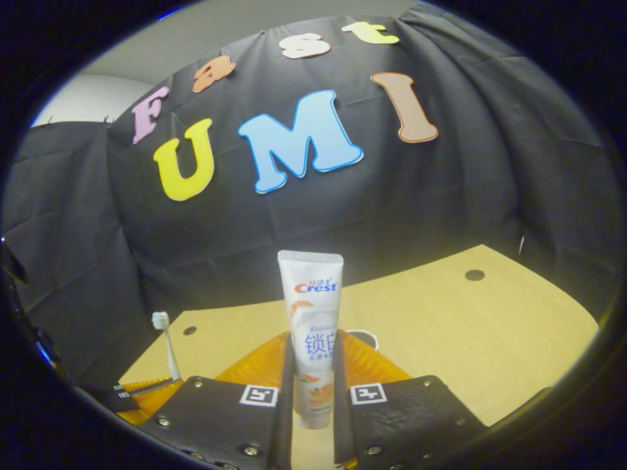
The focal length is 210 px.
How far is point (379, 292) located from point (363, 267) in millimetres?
154

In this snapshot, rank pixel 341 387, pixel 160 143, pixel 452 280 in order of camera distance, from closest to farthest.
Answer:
pixel 341 387, pixel 452 280, pixel 160 143

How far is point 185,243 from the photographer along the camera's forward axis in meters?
0.703

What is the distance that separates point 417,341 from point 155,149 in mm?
1124

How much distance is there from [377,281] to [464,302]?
0.836ft

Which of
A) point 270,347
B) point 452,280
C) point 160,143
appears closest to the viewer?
point 270,347

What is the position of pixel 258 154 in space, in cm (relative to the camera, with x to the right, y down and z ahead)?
(-17.4, -29.1, 60.6)

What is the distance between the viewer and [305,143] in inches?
22.84

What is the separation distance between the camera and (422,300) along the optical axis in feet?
1.306

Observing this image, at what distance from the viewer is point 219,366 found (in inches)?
13.38

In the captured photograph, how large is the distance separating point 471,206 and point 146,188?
1260mm

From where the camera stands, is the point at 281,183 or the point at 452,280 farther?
the point at 281,183

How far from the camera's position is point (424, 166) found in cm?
54.5

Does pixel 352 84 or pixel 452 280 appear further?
pixel 352 84

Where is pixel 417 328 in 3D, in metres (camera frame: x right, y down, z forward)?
(0.197, 0.198, 0.326)

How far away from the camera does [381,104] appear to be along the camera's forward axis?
0.511 m

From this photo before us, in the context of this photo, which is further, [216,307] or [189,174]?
[216,307]

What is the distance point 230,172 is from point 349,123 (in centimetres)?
41.6

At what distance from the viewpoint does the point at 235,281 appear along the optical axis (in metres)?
0.711

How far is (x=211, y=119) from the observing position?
23.44 inches

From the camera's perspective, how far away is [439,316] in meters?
0.329

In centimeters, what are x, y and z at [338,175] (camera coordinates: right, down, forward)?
(7.3, -19.6, 58.9)

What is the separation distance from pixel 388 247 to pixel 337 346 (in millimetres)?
551
